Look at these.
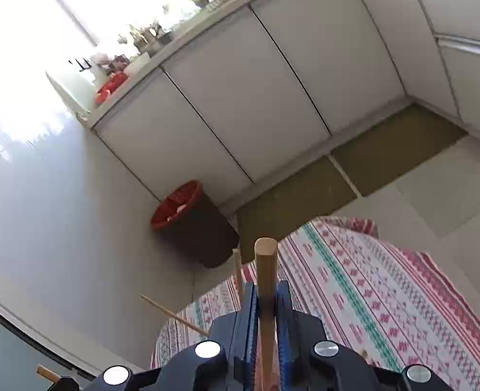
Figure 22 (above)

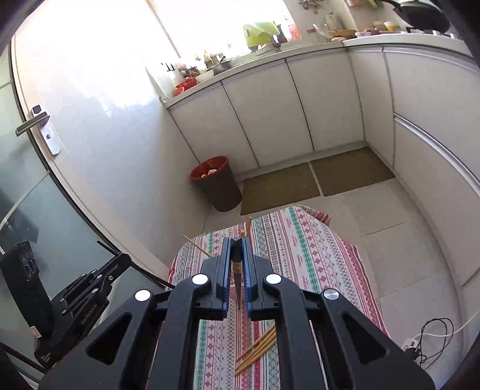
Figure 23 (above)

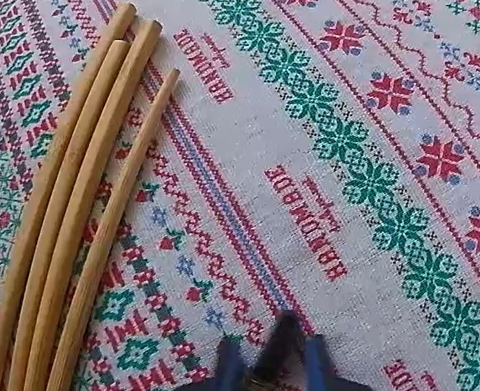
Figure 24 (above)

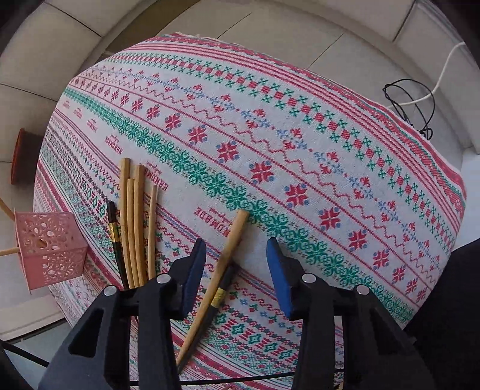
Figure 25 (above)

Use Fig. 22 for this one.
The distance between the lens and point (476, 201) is 25.7 inches.
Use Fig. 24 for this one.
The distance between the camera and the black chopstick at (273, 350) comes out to 4.7 inches.
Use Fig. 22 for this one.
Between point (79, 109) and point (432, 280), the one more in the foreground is point (432, 280).
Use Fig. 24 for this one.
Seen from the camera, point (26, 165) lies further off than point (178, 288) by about 1.1 inches.
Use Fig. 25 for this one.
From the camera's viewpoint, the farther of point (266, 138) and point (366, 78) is point (366, 78).
